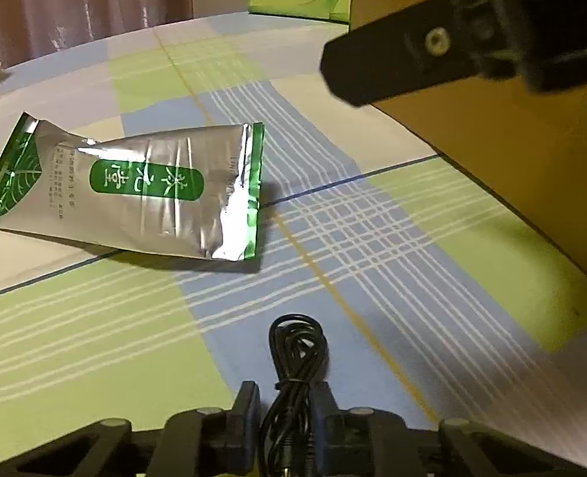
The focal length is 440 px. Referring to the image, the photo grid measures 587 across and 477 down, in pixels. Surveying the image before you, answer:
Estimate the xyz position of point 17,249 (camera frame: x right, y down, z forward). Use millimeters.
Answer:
(-175, 3, 239)

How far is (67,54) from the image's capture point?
514 mm

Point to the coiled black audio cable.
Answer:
[294, 382]

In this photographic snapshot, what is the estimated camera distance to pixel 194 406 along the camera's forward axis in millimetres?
173

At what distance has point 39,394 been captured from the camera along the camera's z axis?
17.0cm

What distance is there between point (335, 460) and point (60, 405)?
0.139 meters

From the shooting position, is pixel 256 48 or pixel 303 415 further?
pixel 256 48

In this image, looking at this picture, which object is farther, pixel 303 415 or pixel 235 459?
pixel 303 415

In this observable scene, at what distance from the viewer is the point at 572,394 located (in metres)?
0.177

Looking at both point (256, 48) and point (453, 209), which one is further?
point (256, 48)

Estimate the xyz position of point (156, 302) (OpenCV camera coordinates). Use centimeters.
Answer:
(-7.1, 3.2, 21.6)

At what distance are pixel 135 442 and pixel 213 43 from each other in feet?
1.687

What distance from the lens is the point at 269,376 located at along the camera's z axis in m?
0.186

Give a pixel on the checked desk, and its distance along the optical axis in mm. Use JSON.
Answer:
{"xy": [61, 358], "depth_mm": 186}

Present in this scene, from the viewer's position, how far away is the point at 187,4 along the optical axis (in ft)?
4.383

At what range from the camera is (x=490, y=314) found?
8.48 inches

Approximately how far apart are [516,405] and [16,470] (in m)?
0.197

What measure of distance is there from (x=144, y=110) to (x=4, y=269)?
7.88 inches

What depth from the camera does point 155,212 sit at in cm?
22.4
